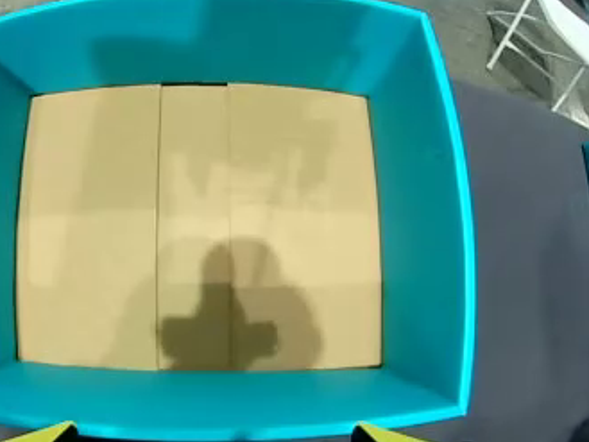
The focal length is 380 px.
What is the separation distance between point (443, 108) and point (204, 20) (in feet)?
0.611

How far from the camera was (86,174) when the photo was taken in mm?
318

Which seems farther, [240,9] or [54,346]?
[54,346]

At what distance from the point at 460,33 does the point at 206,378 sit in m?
1.772

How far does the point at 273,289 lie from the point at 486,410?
11.90 inches

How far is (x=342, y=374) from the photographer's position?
31.0 centimetres

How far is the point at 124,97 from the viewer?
13.28 inches

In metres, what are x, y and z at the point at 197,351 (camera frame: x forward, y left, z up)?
(0.312, 0.084, -0.115)

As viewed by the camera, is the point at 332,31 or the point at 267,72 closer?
the point at 332,31

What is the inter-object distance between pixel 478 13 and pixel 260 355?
1977 mm

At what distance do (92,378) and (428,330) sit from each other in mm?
272

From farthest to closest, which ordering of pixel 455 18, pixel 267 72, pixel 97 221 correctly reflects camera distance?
pixel 455 18 > pixel 267 72 > pixel 97 221

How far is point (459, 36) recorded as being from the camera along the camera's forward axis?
1.456 meters

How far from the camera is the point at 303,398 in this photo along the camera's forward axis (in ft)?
0.807

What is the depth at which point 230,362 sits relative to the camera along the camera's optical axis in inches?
12.42

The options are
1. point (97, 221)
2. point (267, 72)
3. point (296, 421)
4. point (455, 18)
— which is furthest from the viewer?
point (455, 18)

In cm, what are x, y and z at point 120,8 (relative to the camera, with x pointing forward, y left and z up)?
(22.9, 11.6, 16.6)

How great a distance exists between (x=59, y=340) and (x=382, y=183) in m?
0.342

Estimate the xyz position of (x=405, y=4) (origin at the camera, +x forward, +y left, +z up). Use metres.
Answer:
(1.434, -0.530, 0.964)

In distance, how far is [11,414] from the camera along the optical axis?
0.157 meters

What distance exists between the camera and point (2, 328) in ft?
0.835

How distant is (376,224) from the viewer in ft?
1.210

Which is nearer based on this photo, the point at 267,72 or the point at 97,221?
the point at 97,221
